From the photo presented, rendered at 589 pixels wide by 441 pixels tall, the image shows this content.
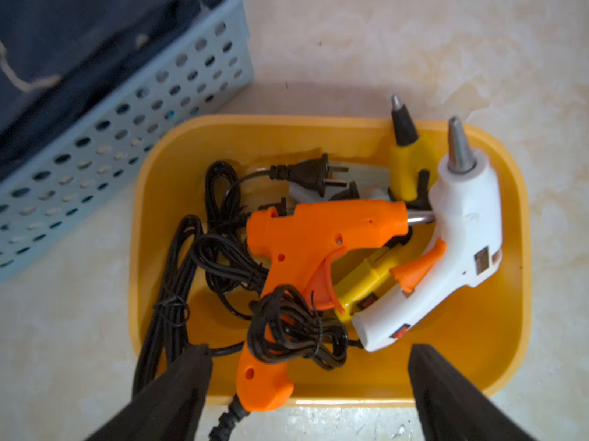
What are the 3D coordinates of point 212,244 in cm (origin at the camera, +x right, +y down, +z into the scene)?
(-5.7, 1.6, 17.7)

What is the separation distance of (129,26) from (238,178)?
104 millimetres

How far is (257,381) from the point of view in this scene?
0.128 m

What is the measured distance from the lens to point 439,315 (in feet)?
0.656

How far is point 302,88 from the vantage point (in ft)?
0.721

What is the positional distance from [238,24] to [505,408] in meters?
0.348

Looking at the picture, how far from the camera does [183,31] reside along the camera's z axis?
142 mm

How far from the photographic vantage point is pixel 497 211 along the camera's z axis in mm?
126

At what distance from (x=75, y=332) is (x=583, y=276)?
44.2 cm

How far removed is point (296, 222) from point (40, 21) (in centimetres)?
16.9

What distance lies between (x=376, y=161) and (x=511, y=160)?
83mm

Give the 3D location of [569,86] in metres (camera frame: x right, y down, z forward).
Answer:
(0.252, -0.115, 0.211)

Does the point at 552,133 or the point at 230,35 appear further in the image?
the point at 552,133

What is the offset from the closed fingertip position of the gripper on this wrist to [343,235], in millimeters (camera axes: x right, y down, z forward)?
(24, -41, 50)

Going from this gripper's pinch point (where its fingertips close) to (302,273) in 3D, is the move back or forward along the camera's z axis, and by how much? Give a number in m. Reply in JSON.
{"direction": "forward", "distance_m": 0.051}

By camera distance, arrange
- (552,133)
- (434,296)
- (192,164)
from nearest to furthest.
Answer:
1. (434,296)
2. (192,164)
3. (552,133)

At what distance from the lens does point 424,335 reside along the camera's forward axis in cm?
19.9

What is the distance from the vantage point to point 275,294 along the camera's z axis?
132 mm

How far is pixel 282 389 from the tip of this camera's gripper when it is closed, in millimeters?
47

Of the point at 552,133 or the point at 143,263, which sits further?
the point at 552,133

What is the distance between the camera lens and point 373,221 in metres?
0.143

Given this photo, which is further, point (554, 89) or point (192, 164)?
point (554, 89)

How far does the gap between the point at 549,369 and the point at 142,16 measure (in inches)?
14.92

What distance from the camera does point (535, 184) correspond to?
20.9cm

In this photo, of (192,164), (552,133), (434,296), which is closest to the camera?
(434,296)

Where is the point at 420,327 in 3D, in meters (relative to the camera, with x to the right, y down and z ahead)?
(0.107, 0.085, 0.203)

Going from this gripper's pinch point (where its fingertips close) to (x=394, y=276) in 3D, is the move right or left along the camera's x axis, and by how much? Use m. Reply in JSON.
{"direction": "right", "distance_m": 0.056}
